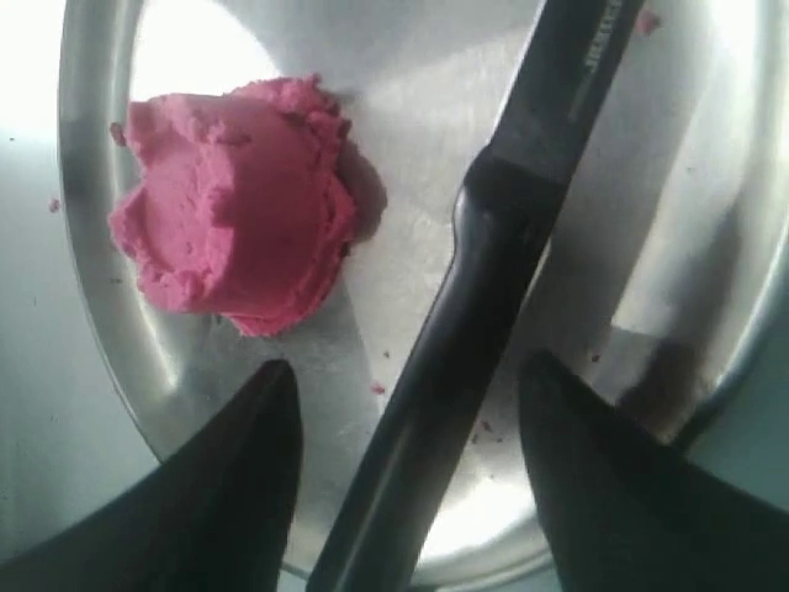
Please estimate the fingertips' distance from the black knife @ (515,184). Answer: Around 5.4 cm, I'd say.
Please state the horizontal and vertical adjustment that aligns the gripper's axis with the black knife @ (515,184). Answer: To center the black knife @ (515,184) on the tool axis, the gripper moves 2.4 cm to the right and 4.6 cm up.
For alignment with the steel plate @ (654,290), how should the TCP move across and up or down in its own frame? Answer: Slide 5.3 cm to the right and 2.5 cm up.
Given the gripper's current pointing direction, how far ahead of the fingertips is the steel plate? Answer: 1.1 cm ahead.
